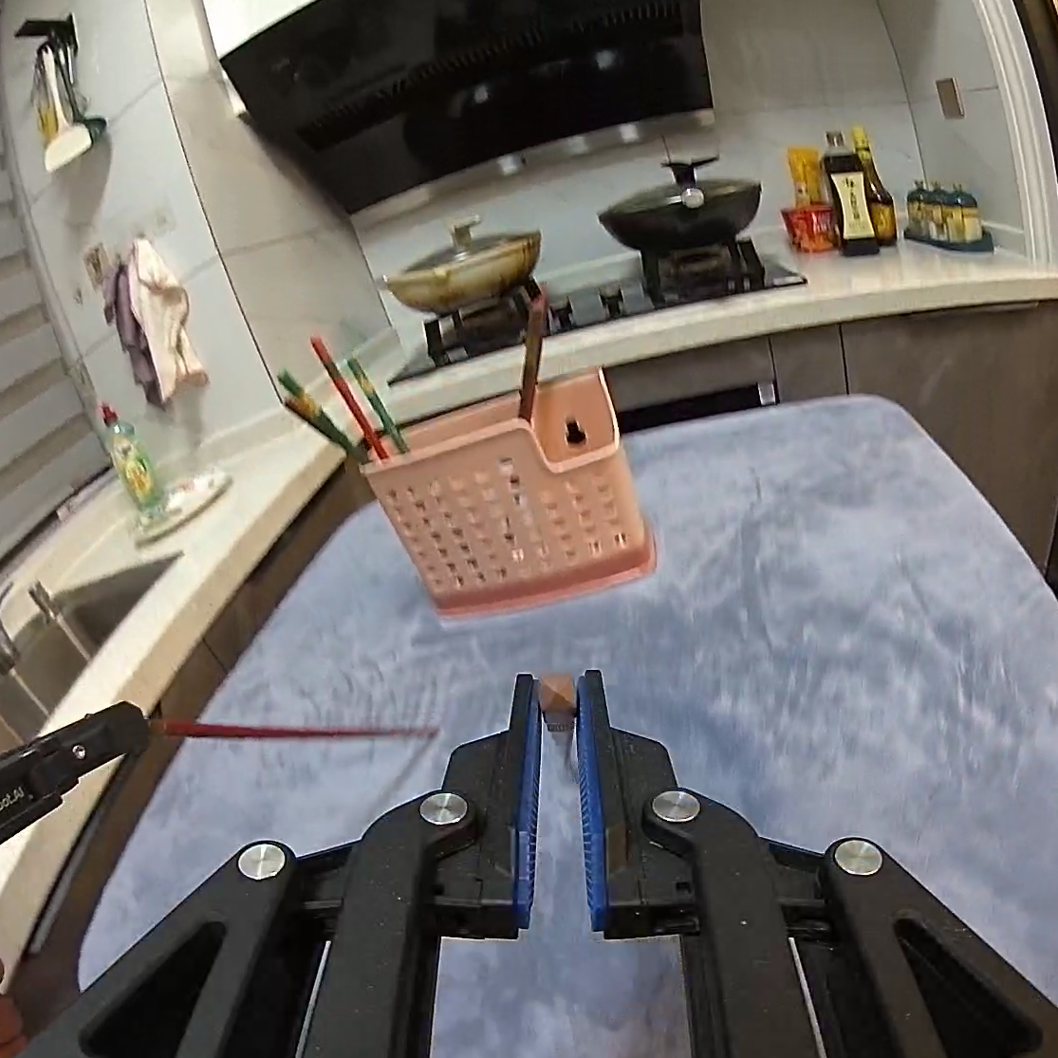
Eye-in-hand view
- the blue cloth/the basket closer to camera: The blue cloth
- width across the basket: 0.182 metres
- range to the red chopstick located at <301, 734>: 0.404 metres
